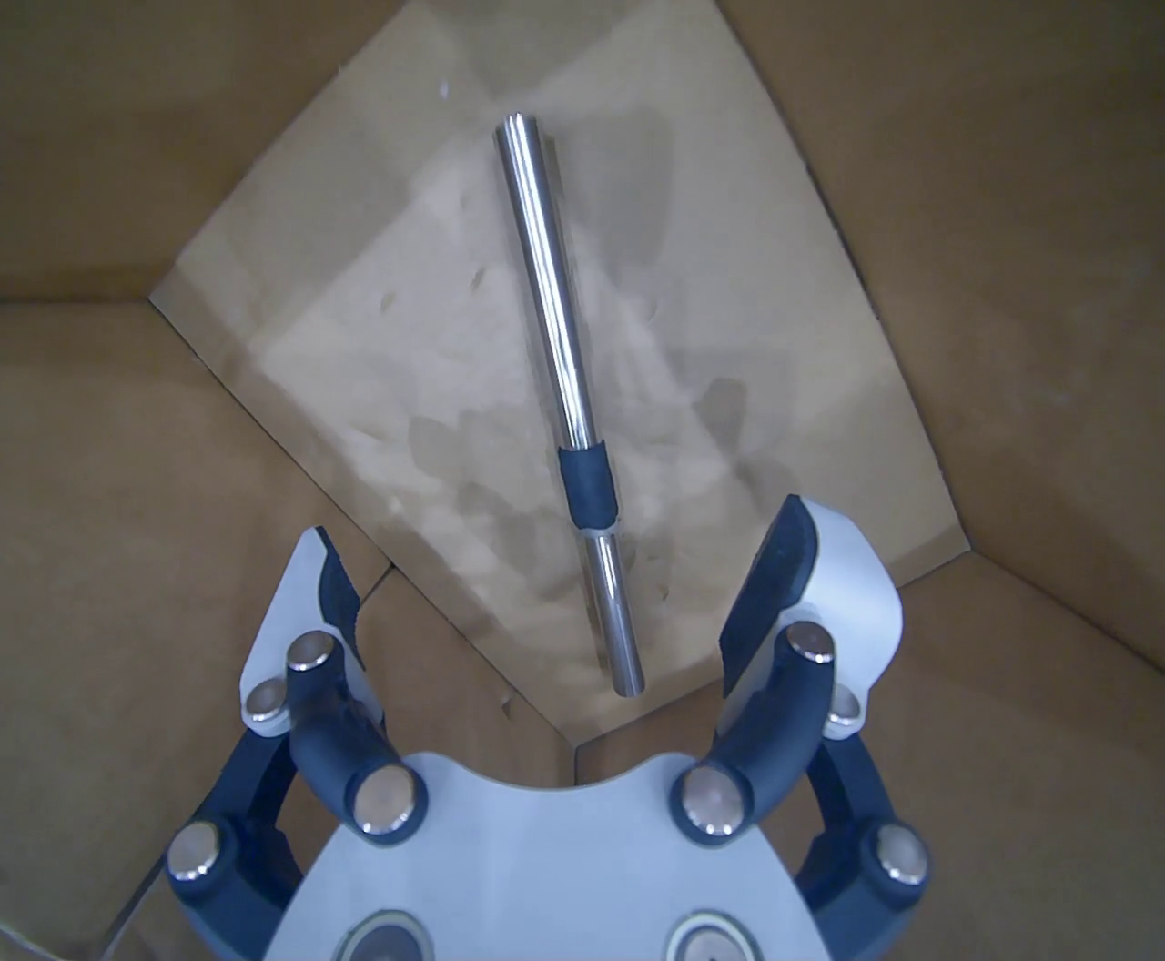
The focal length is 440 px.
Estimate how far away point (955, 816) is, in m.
0.122
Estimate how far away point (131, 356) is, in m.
0.144
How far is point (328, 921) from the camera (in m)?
0.047
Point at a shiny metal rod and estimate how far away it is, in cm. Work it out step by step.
Location: (560, 365)
Edge pixels: (517, 113), (630, 696)
Size in the image = sqrt((630 - 517)^2 + (696 - 113)^2) = 594 px
True size: about 22.6 cm
Distance = focal length * true size / size in the image = 440 * 22.6 / 594 = 16.7 cm
